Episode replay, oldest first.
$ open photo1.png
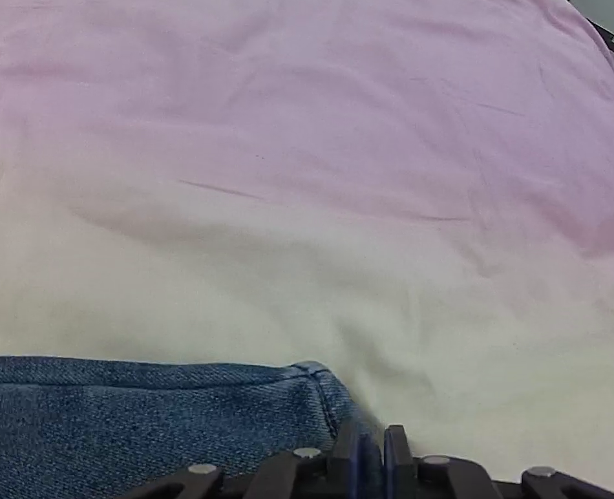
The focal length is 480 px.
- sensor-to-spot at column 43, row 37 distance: 27.2 centimeters
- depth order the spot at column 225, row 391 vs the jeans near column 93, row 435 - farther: the spot at column 225, row 391
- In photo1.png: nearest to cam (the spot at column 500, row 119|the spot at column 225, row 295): the spot at column 225, row 295
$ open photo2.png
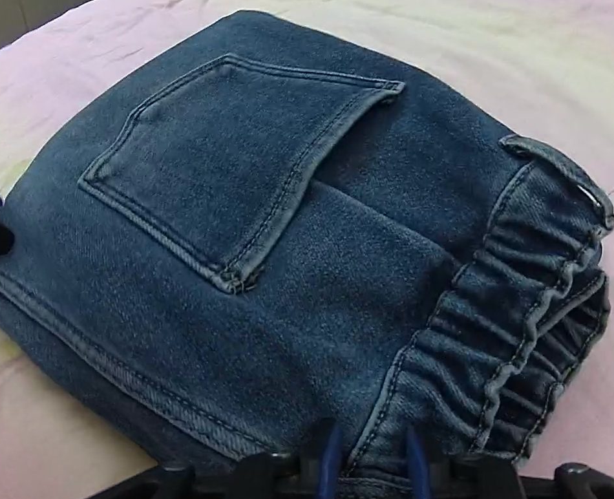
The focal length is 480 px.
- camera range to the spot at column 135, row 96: 24.4 centimeters
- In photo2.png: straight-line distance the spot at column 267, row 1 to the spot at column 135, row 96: 29.3 centimeters
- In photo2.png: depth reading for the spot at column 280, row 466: 8.9 centimeters
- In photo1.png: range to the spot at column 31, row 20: 28.0 centimeters
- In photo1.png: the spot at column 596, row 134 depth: 34.3 centimeters
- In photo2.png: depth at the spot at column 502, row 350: 13.8 centimeters
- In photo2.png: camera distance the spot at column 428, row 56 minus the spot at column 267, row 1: -11.7 centimeters
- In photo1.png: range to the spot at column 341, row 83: 30.2 centimeters
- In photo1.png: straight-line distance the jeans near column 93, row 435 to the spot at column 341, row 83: 25.3 centimeters
